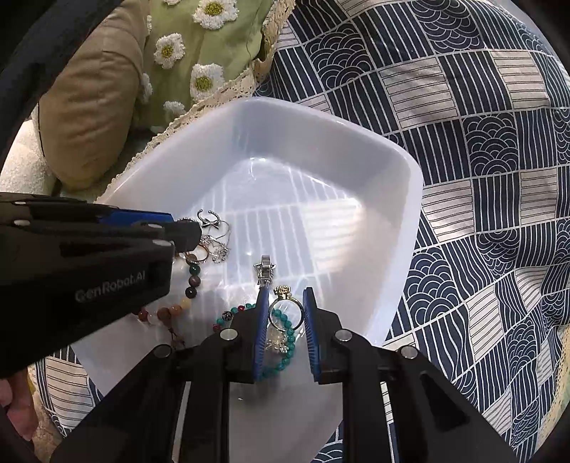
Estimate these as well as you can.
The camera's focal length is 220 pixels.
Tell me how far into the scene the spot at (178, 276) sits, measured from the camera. 17.1 cm
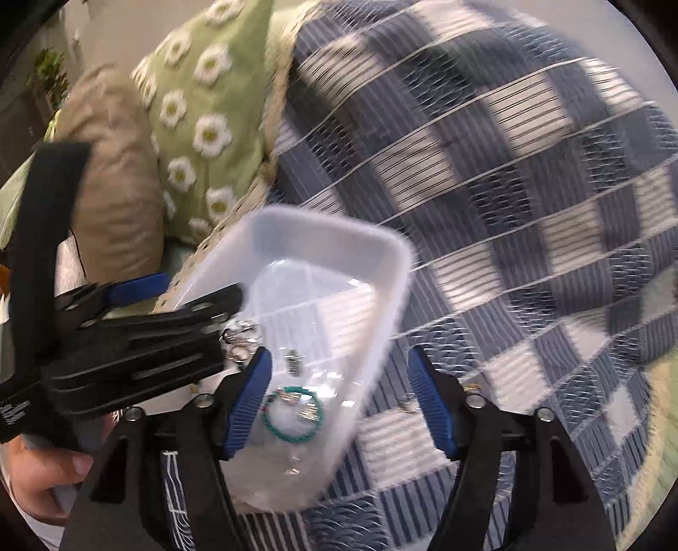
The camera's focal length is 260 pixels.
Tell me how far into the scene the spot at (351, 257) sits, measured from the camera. 32.0 cm
